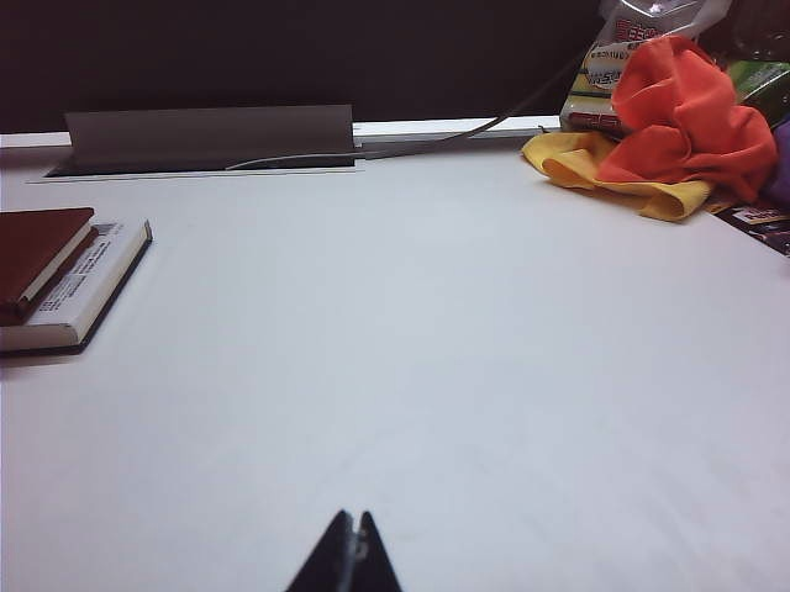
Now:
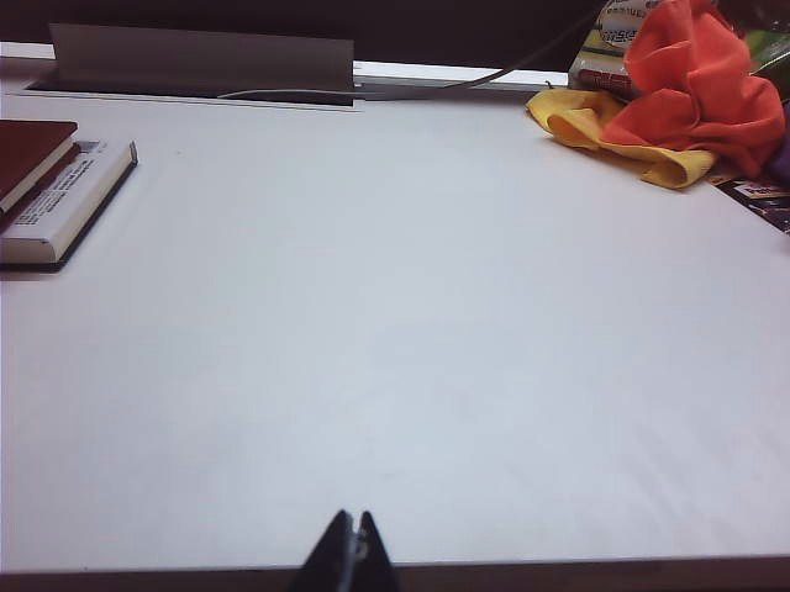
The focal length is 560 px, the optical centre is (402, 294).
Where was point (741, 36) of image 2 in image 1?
[723, 69]
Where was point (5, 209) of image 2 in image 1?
[29, 297]
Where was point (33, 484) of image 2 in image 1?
[63, 565]
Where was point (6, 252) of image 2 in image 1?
[30, 338]
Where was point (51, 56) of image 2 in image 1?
[67, 142]
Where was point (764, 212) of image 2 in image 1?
[765, 237]
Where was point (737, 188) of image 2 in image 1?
[736, 214]
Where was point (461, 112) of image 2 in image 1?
[458, 163]
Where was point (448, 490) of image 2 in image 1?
[465, 546]
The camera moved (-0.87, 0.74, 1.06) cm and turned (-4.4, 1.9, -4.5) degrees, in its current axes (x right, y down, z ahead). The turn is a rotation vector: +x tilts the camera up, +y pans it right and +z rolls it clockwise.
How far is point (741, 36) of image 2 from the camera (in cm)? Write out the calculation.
In image 1: (723, 69)
Lens distortion: small
Without the rotation = (723, 69) rotated by (4.4, -1.9, 4.5) degrees = (727, 48)
Disparity in x = 727 - 741 = -14 px
Pixels from centre = 727 - 402 = 325 px
Depth = (focal length * move right - pixels from centre * move ahead) / disparity = (560 * (-0.87) - 325 * 1.06) / (-14) = (-487.2 - 344.5) / (-14) = -831.7 / (-14) = 59.4 cm
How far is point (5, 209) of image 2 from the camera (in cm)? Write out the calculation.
In image 1: (29, 297)
Lens distortion: small
Without the rotation = (29, 297) rotated by (4.4, -1.9, 4.5) degrees = (2, 223)
Disparity in y = 223 - 209 = 14 px
Pixels from centre = 223 - 294 = -71 px
Depth = (focal length * move down - pixels from centre * move ahead) / disparity = (560 * 0.74 - (-71) * 1.06) / 14 = (414.4 - (-75.26)) / 14 = 489.66 / 14 = 35.0 cm
